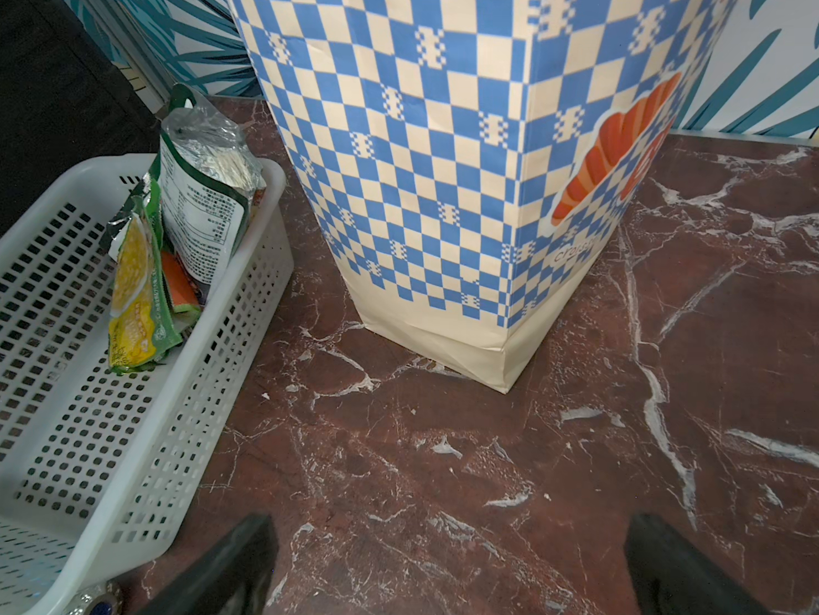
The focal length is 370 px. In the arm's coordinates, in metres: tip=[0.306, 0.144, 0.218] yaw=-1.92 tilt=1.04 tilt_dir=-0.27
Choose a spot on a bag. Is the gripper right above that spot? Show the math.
Bag: at (444, 166)
Going straight down, the gripper lands at: (487, 562)
Error right in the picture ≈ -0.003 m
Error up in the picture ≈ 0.134 m
Picture right, in the arm's axes = (cos(yaw), sin(yaw)) = (cos(-1.92), sin(-1.92)) = (-0.342, -0.940)
Picture up, in the arm's axes = (-sin(yaw), cos(yaw)) = (0.940, -0.342)
Move = error right × picture right + error up × picture up = -0.003 × (-0.342, -0.940) + 0.134 × (0.940, -0.342) = (0.127, -0.043) m
Target = tip + move = (0.306, 0.144) + (0.127, -0.043) = (0.433, 0.101) m
Distance to move = √(0.127² + (-0.043)²) = 0.134 m
Lined up (within 0.02 m)? 0.134 ≥ 0.02, so no
